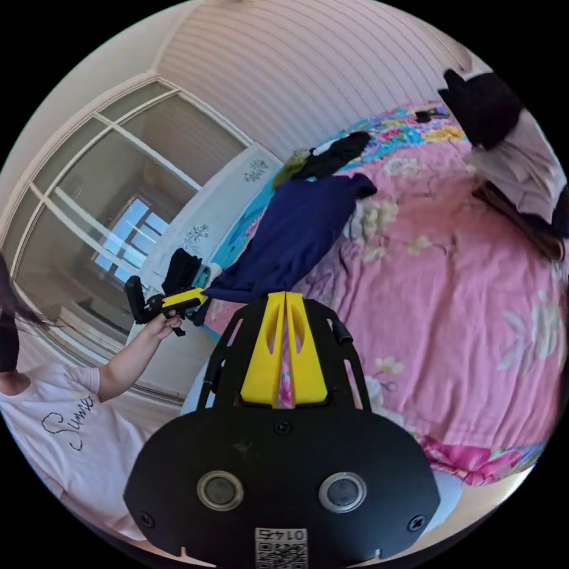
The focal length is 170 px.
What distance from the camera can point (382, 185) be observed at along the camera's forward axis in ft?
1.31

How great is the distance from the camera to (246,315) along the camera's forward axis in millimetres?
96

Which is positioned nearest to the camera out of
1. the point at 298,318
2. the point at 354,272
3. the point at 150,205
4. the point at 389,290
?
the point at 298,318

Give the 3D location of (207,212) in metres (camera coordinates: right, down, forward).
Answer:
(-0.631, -0.601, 1.267)

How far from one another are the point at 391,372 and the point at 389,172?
53.0cm

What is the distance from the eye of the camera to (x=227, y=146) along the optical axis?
4.965ft

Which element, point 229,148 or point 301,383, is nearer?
point 301,383

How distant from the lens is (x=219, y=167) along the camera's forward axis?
1484 mm

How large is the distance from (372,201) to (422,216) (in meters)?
0.16

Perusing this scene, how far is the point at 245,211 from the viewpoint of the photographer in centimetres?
145.5

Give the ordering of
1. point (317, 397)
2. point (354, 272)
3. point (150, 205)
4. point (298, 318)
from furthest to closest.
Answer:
point (150, 205)
point (354, 272)
point (298, 318)
point (317, 397)

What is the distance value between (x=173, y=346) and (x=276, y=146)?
2.26m

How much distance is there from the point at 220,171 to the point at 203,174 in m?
0.22

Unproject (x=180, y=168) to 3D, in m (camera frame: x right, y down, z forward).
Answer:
(-0.987, -1.137, 1.255)

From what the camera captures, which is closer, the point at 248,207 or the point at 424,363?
the point at 424,363

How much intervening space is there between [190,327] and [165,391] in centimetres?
67.3

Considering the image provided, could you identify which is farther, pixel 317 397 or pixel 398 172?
pixel 398 172

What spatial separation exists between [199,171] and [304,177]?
3.900 ft

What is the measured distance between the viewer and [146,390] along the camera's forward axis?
1.02 metres

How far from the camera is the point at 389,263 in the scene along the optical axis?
0.27 m

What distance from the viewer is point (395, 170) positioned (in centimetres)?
38.4

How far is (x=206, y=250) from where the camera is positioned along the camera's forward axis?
1268 mm

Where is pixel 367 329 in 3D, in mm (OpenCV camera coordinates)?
(130, 69, 244)
